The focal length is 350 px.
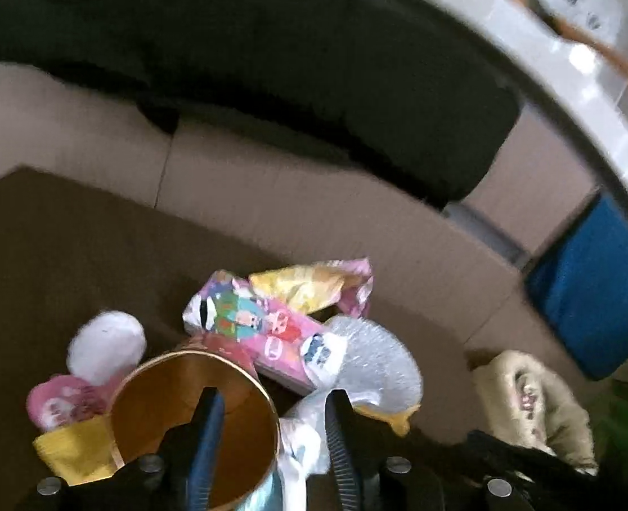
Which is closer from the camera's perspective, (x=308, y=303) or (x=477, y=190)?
(x=308, y=303)

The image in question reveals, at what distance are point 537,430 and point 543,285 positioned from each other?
0.586 feet

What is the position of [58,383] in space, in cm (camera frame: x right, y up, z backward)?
(-12.7, -6.0, -13.0)

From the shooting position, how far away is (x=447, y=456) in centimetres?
24.9

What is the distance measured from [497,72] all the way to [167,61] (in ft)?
1.016

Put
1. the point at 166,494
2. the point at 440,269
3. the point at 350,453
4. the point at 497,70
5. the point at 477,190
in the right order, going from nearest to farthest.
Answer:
the point at 166,494
the point at 350,453
the point at 497,70
the point at 477,190
the point at 440,269

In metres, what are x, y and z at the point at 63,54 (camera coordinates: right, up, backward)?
(-0.242, 0.223, -0.242)

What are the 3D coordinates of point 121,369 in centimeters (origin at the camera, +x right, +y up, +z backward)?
(-10.6, -6.1, -16.2)

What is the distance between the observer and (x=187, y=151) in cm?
33.7

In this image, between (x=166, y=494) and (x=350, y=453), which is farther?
(x=350, y=453)

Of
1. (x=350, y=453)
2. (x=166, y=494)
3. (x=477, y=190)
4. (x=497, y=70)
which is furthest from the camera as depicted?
(x=477, y=190)

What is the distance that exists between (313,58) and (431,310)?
319 mm

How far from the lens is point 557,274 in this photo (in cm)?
36.3

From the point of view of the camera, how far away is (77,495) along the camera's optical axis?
0.172ft

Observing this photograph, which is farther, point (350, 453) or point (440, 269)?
point (440, 269)

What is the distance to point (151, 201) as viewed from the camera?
0.364 m

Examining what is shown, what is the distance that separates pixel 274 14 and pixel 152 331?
27.6 cm

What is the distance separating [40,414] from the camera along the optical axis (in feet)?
0.371

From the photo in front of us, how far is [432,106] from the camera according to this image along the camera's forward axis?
0.285 m

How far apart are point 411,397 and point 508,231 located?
22.6cm

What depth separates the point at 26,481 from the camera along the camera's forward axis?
0.321 feet

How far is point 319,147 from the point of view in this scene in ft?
1.048

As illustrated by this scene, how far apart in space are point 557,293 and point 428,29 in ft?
1.154
